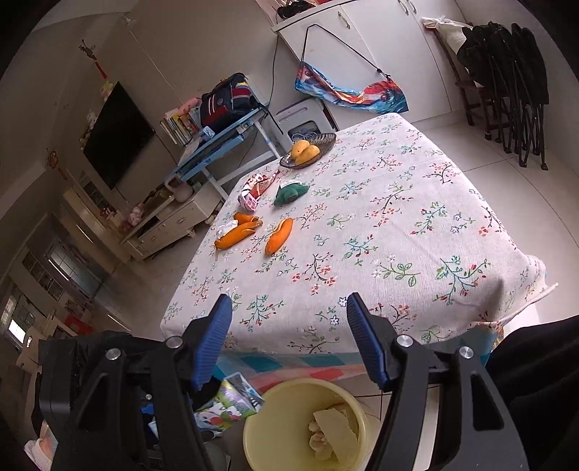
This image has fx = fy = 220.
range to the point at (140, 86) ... 4.0 feet
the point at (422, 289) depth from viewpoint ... 0.5 feet
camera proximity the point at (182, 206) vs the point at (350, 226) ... the point at (350, 226)
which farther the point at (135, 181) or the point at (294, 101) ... the point at (135, 181)
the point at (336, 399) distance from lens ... 1.3 feet
